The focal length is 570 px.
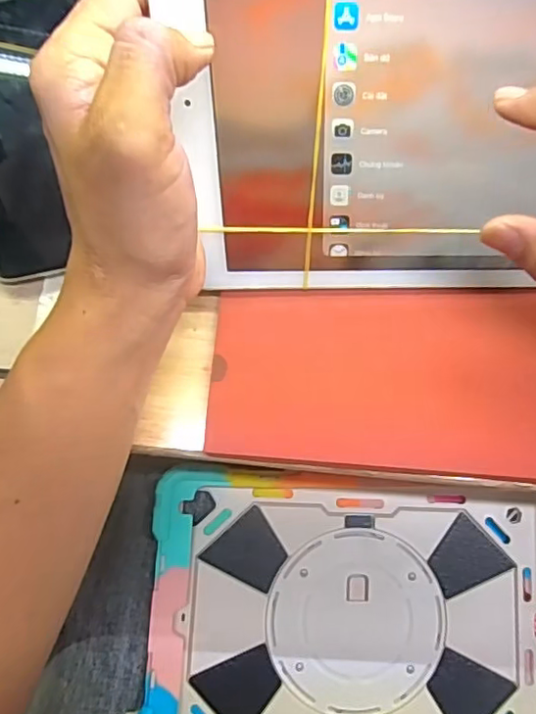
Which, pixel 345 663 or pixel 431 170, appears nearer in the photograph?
pixel 431 170

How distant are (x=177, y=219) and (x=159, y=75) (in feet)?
0.148

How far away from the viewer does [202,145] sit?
24.4 cm

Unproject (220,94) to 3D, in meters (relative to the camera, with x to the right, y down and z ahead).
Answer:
(-0.018, -0.106, 0.235)

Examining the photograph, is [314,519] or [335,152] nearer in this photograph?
[335,152]

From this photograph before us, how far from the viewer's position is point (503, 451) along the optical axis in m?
0.265

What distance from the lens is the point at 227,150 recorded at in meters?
0.247

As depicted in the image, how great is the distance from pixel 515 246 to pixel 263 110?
0.387ft

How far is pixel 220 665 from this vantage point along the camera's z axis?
0.360 meters

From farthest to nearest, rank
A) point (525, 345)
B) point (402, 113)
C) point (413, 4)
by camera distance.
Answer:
1. point (525, 345)
2. point (402, 113)
3. point (413, 4)

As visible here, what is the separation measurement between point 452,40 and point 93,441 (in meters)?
0.212

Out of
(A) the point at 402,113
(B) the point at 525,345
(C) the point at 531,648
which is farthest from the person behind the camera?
(C) the point at 531,648

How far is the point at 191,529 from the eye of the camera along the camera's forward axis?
36.9 cm

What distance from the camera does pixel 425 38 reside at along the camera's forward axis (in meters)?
0.218

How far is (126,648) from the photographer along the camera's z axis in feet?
1.211

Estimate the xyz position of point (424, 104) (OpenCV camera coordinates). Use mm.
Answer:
(66, -106, 232)

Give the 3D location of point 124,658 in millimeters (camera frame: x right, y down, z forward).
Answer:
(-87, 189, 368)

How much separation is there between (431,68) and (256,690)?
35.8cm

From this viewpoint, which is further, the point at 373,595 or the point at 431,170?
the point at 373,595

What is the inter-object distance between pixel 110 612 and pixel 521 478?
270 millimetres

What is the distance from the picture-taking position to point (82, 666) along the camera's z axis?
371 mm

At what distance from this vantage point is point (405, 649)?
0.352 m
